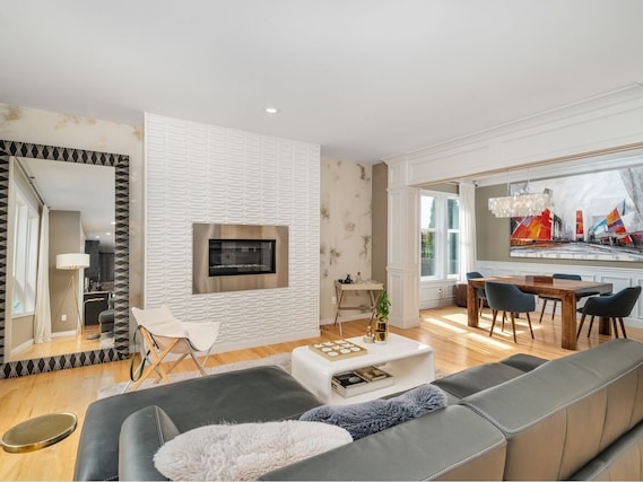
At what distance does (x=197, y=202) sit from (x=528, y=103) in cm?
334

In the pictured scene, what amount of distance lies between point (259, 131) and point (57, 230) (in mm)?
2295

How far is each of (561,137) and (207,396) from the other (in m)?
3.66

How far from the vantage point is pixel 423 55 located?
2335 mm

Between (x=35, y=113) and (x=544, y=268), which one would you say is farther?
(x=544, y=268)

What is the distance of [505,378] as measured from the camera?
1.95m

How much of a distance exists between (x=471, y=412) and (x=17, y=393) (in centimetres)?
344

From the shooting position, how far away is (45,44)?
6.99 feet

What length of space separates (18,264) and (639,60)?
520cm

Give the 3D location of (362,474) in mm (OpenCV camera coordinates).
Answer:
(75, 440, 640)

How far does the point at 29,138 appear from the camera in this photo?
3159mm

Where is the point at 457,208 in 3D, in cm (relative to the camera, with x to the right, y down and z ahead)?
(276, -67, 703)

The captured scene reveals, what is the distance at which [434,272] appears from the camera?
6.78 metres

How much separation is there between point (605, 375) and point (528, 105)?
2772 mm

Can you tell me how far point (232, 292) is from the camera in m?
3.81

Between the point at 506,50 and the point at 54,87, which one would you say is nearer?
the point at 506,50

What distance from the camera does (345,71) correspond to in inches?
99.7

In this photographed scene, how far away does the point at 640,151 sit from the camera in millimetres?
4856

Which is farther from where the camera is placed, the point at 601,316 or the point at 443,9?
the point at 601,316

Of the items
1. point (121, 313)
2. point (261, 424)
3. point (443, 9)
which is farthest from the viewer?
point (121, 313)

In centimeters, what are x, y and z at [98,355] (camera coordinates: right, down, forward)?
(-224, 115, 333)

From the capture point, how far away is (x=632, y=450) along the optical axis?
48.2 inches

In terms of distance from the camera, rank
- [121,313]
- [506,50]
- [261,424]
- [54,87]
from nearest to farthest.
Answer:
[261,424] → [506,50] → [54,87] → [121,313]
